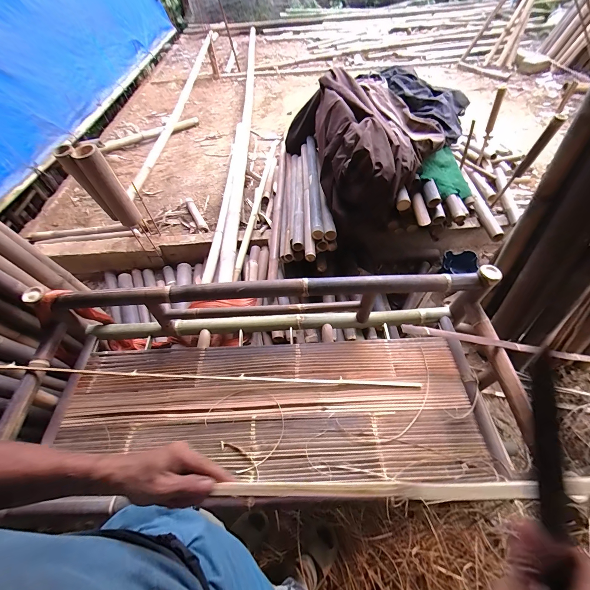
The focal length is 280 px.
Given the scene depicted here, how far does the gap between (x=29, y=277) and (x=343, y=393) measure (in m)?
1.32

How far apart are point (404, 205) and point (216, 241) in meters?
1.05

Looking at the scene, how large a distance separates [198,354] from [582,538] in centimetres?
156.1

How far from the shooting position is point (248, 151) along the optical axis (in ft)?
7.74

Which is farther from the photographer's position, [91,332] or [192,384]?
[91,332]

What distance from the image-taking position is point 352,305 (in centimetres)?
116.8

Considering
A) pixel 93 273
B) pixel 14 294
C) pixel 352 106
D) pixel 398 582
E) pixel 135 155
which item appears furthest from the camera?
pixel 135 155

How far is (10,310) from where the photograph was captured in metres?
1.09

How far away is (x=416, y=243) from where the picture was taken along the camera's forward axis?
1.67 metres

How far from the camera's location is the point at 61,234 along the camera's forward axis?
5.713 ft

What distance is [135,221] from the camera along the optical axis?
55.50 inches

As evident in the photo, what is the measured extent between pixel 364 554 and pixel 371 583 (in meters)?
0.07

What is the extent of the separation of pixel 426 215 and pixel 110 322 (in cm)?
148.0

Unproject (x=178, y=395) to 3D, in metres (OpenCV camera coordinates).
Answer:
(-0.433, 0.374, 1.053)

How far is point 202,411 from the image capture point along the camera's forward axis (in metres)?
1.01

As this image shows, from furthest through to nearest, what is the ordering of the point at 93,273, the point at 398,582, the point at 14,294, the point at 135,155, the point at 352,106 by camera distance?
the point at 135,155, the point at 93,273, the point at 352,106, the point at 14,294, the point at 398,582

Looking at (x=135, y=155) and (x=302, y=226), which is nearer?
(x=302, y=226)

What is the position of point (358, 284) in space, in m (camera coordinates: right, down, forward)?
(0.233, -0.039, 1.047)

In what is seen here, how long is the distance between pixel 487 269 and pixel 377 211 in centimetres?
56.3

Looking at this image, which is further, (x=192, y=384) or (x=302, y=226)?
(x=302, y=226)

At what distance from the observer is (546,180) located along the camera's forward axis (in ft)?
3.29

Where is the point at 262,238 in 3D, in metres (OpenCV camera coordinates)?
(-0.198, -0.343, 1.740)

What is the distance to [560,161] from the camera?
0.96m
